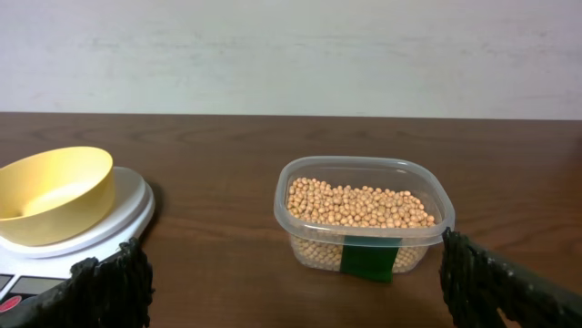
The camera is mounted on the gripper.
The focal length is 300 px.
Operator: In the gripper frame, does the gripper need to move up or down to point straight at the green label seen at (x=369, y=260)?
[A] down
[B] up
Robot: [A]
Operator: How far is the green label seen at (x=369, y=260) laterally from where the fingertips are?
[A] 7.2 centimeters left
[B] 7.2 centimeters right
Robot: [B]
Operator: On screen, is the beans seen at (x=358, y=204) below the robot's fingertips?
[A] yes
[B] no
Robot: [B]
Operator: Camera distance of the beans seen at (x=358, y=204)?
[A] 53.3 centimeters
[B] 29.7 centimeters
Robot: [B]
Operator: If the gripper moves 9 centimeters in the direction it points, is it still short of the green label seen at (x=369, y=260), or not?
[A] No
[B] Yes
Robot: [B]
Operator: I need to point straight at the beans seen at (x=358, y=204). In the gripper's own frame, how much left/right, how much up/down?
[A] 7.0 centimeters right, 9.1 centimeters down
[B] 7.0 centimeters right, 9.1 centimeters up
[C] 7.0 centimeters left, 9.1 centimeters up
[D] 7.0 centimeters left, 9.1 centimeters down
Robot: [A]
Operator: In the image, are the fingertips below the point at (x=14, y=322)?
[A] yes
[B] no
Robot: [B]
